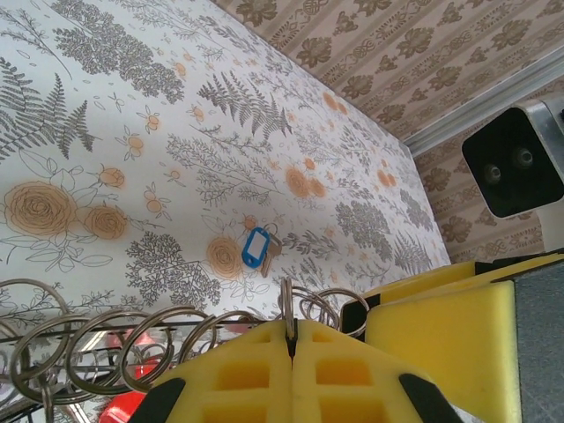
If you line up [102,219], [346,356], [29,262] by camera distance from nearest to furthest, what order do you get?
[346,356] < [29,262] < [102,219]

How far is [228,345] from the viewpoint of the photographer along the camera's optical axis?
0.246 feet

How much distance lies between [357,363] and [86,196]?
0.803 feet

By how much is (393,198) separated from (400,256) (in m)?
0.134

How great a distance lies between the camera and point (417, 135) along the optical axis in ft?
2.993

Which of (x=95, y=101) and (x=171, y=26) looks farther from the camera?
(x=171, y=26)

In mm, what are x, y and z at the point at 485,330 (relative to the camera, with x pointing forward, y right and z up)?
(81, 48, -28)

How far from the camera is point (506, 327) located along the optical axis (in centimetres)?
8.0

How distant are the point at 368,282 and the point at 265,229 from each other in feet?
0.619

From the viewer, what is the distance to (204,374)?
64 millimetres

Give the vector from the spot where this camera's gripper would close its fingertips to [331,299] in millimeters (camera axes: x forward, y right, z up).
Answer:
(308, 53, -68)

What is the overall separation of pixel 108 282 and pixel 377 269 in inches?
14.92

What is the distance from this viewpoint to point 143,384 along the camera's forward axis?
198 millimetres

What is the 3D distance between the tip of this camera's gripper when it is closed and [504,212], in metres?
0.121

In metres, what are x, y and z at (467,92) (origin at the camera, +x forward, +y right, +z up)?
(0.804, 0.431, 0.281)

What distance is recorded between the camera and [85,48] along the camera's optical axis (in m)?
0.305

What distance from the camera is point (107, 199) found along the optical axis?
0.853 ft

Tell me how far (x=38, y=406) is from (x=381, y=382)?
0.682 feet

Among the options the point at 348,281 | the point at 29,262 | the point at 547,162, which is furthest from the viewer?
the point at 348,281

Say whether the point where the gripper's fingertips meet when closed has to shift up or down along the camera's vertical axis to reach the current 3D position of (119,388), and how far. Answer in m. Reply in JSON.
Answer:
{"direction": "down", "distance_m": 0.070}

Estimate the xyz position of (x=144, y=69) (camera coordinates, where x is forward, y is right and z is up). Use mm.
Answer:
(345, -142, 145)

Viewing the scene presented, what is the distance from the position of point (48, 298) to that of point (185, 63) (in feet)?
0.963

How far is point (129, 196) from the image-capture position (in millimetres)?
275

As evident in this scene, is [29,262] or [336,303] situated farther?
[336,303]

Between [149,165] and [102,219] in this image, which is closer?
[102,219]

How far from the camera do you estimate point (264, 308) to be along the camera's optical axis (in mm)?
325

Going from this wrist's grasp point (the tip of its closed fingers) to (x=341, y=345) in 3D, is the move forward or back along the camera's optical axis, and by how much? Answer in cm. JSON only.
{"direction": "back", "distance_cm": 2.0}
